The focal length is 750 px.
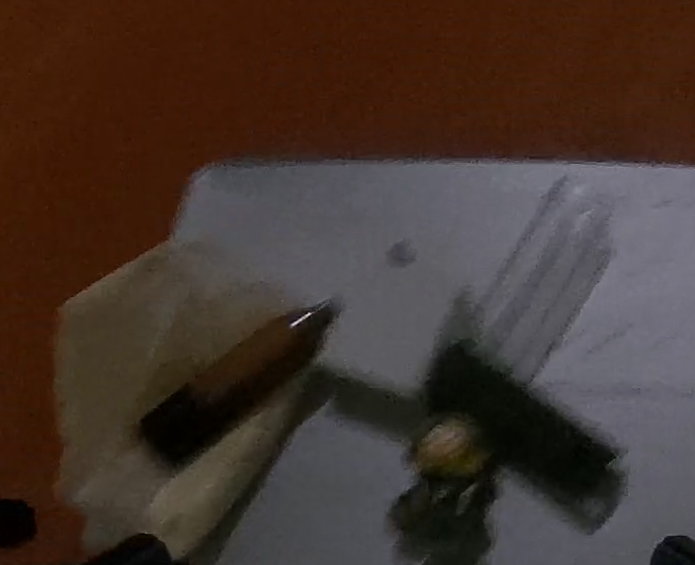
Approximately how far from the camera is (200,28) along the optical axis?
627 mm

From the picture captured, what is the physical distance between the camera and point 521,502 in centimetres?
32.9

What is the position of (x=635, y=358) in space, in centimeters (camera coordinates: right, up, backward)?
(13.7, -3.4, -33.9)

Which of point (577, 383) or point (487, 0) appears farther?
point (487, 0)

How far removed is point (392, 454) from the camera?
14.30 inches

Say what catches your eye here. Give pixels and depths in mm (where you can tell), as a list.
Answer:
- brown pen (253,371): 382 mm
- crumpled pale tissue (111,341): 361 mm
- clear tube (552,280)

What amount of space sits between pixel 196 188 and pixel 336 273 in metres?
0.133

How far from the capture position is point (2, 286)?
1.922 feet

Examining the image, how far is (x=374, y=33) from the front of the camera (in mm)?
539

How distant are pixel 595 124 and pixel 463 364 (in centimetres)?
17.8

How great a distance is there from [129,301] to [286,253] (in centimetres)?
10.9

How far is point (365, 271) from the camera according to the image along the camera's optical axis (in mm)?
381

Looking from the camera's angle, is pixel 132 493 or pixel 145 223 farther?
pixel 145 223

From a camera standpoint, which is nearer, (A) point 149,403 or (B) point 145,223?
(A) point 149,403

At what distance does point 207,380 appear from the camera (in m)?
0.381

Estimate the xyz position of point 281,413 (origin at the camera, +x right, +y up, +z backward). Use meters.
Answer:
(-0.035, -0.068, -0.388)

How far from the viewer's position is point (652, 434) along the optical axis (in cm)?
32.0

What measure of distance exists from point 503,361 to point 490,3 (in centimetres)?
28.4
